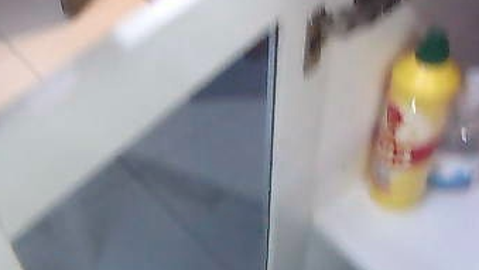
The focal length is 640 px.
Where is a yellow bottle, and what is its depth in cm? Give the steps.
Location: (424, 79)
Edge pixels: (382, 108), (442, 128)
Size in pixels = √((442 - 382)² + (128 - 108)²) = 63 px
Actual size ≈ 5.9 cm
Distance from the camera = focal length × actual size / size in pixels = 640 × 5.9 / 63 = 59.9 cm
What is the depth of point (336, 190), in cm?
72.5
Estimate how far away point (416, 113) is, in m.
0.615
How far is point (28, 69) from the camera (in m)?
1.745
